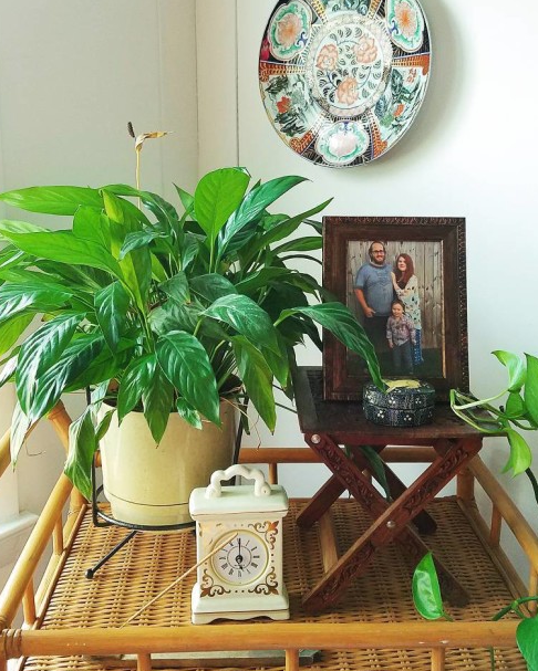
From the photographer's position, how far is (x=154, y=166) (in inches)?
59.7

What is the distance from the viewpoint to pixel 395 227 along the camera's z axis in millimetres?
990

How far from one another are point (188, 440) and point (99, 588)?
0.23 metres

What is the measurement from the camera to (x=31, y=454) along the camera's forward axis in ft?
4.25

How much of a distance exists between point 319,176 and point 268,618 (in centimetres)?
89

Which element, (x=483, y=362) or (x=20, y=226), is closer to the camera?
(x=20, y=226)

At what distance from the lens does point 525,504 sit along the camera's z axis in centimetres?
139

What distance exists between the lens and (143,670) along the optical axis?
0.83 m

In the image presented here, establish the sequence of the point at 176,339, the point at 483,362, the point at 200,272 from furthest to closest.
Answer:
the point at 483,362
the point at 200,272
the point at 176,339

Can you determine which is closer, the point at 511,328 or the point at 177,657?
the point at 177,657

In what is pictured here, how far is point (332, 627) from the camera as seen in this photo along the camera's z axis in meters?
0.83

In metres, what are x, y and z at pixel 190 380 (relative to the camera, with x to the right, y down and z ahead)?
(-0.08, 0.05, 0.77)

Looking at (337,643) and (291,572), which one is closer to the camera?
(337,643)

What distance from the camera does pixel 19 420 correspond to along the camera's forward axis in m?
0.83

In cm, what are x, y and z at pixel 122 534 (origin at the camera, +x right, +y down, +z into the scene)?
(-21, 29, 112)

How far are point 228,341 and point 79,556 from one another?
1.38ft

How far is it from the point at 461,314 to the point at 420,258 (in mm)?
93

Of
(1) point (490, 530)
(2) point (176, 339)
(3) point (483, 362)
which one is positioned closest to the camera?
(2) point (176, 339)

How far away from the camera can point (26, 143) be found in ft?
3.99

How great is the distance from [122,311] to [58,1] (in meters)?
0.74

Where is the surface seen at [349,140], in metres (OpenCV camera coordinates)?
(0.16, -0.38, 1.42)

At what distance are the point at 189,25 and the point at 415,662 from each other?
1.29 metres

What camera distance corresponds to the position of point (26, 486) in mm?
1295
